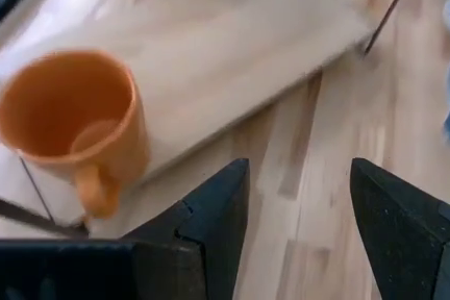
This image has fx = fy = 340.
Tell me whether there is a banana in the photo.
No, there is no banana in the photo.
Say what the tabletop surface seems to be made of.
It seems to be made of wood.
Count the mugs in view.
One mug.
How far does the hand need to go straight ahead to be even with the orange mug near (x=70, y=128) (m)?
About 0.167 meters.
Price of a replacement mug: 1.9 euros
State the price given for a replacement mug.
1.9 euros
